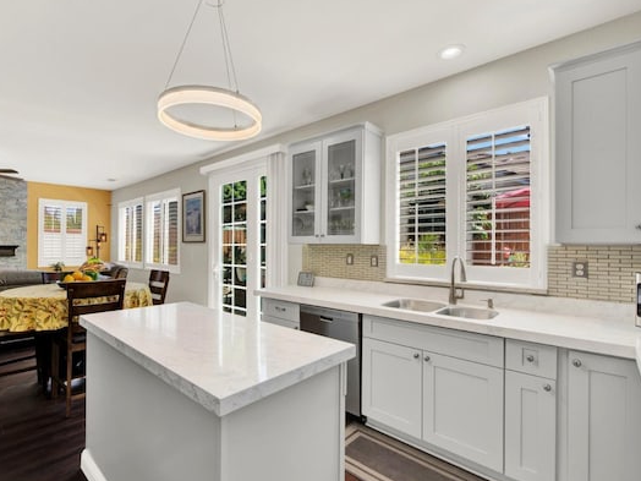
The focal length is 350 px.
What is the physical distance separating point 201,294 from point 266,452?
409 centimetres

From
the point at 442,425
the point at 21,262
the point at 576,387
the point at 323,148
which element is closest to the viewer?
the point at 576,387

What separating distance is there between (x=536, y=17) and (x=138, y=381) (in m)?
2.70

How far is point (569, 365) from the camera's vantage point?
166 cm

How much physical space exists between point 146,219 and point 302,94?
170 inches

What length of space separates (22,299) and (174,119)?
2043 millimetres

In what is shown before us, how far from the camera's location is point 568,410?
5.44 feet

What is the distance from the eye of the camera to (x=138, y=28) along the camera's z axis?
197cm

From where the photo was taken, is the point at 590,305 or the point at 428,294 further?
the point at 428,294

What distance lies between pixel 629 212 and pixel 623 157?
0.26 meters

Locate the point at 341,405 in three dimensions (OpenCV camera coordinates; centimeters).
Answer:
(8, 61, 129)

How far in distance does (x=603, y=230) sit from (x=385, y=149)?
5.33 feet

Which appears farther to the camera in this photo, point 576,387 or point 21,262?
point 21,262

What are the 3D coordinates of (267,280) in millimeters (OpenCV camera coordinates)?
(-601, 451, 3833)

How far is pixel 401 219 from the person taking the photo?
2.89 m

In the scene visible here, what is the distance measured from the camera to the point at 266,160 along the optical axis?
3870mm

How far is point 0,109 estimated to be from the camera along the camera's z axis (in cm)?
301

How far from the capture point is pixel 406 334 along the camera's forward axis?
7.08ft

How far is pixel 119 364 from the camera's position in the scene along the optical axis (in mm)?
1481

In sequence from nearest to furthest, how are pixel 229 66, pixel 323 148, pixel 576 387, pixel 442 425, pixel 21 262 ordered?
pixel 576 387, pixel 442 425, pixel 229 66, pixel 323 148, pixel 21 262

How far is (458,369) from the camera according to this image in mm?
1960

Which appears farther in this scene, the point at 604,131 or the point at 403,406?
the point at 403,406

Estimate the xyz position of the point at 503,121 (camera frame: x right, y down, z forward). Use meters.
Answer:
(1.19, -0.78, 2.38)
